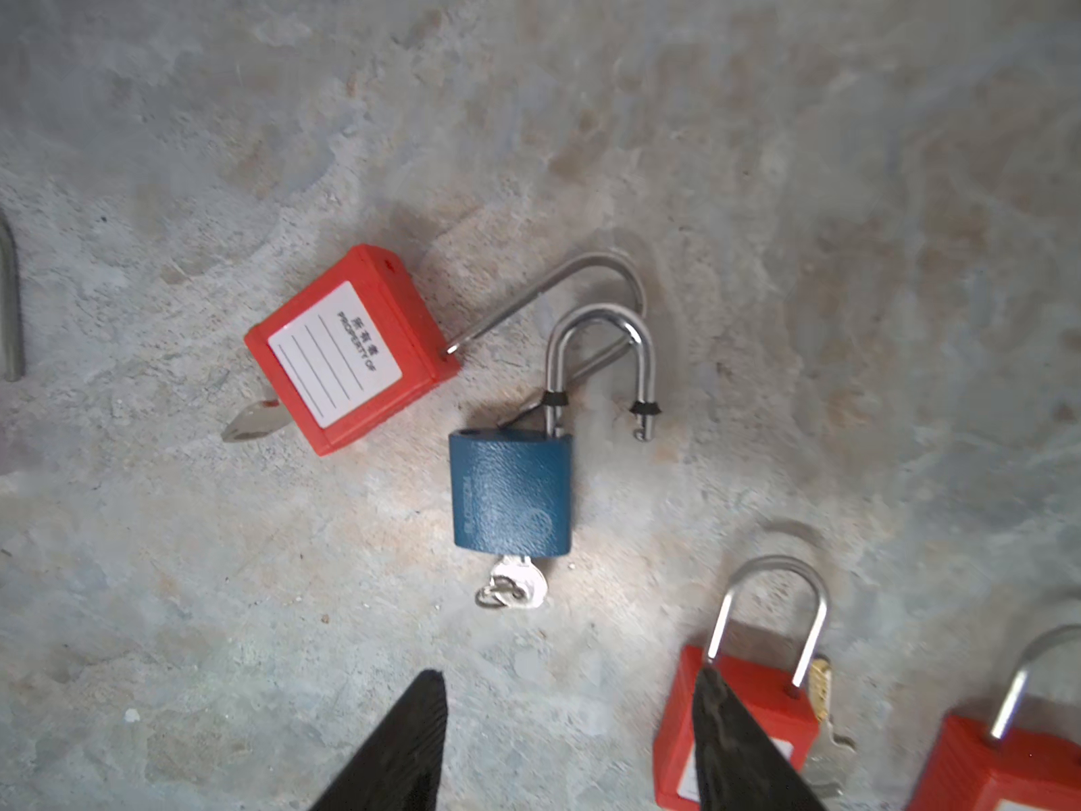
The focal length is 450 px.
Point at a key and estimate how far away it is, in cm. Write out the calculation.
Location: (518, 583)
Edges: (486, 582), (546, 582)
Size in pixels = 546 − 486 = 60 px
True size ≈ 2.0 cm
Depth = focal length × true size ÷ size in pixels = 450 × 2.0 ÷ 60 = 15.0 cm
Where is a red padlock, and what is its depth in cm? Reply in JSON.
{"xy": [353, 347], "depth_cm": 12.5}
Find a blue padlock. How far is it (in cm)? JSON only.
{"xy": [511, 492], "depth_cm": 13.5}
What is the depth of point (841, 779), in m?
0.16
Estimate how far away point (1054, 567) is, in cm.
13.2
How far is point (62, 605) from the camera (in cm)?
19.4
